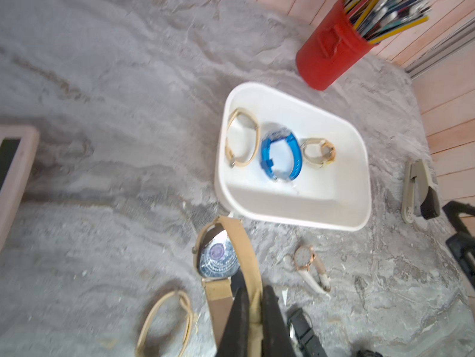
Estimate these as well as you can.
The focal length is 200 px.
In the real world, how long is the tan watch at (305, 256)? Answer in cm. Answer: around 7.5 centimeters
